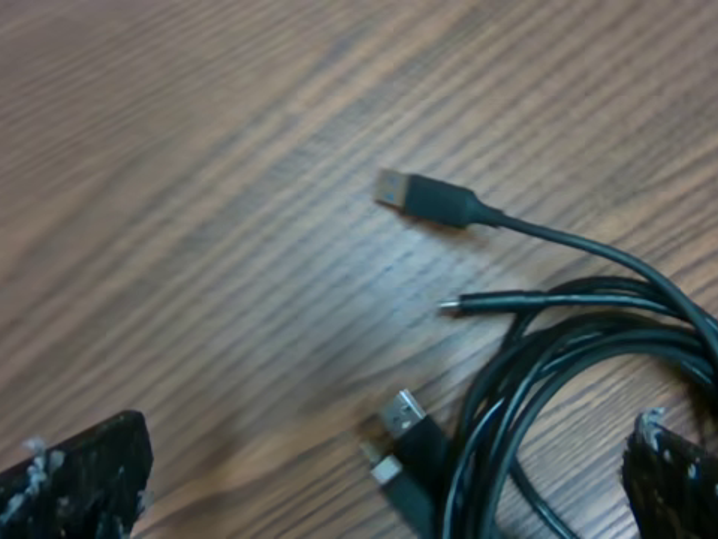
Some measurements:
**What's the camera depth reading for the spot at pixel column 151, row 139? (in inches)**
~7.9 inches

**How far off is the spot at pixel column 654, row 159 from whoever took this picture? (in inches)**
~7.4 inches

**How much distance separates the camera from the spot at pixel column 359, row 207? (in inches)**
~7.5 inches

